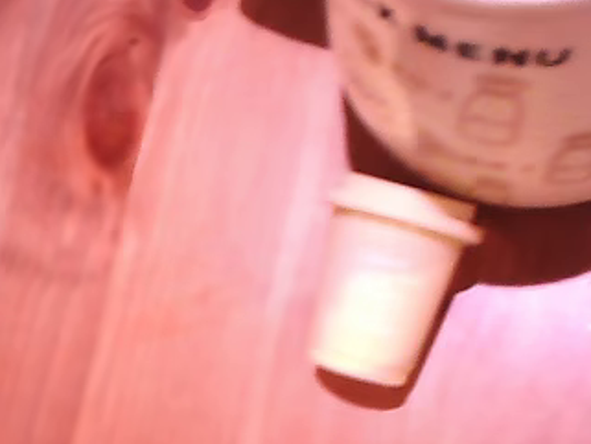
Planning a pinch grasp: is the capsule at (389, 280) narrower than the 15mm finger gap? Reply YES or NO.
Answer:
NO
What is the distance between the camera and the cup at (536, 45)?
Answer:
129mm
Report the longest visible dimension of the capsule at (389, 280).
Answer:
43mm
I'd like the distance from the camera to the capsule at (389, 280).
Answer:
182mm
